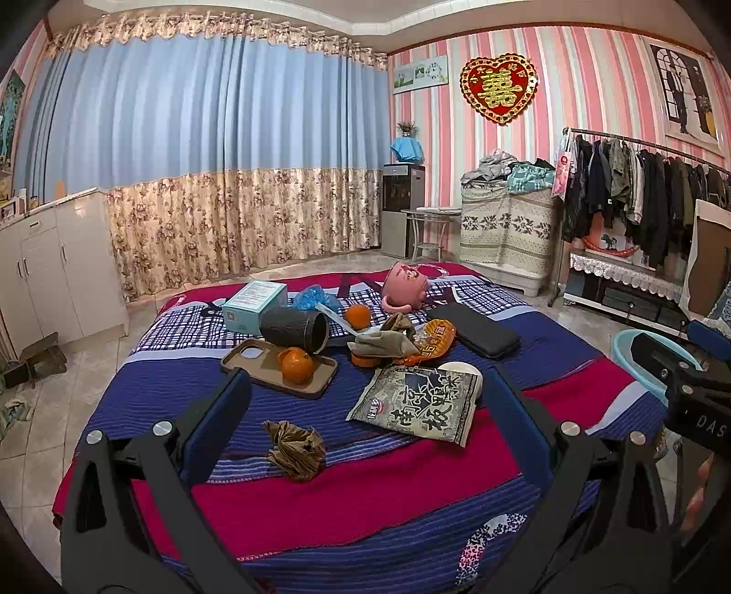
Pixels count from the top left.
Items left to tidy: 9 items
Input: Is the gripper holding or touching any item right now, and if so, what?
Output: No, it's holding nothing
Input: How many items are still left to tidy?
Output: There are 9 items left to tidy.
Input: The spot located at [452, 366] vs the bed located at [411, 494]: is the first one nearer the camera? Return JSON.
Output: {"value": false}
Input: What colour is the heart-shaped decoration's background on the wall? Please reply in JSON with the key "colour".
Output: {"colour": "red"}
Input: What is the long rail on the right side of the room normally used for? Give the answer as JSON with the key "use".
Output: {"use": "hanging clothes"}
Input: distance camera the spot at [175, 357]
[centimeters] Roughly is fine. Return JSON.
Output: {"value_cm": 33}
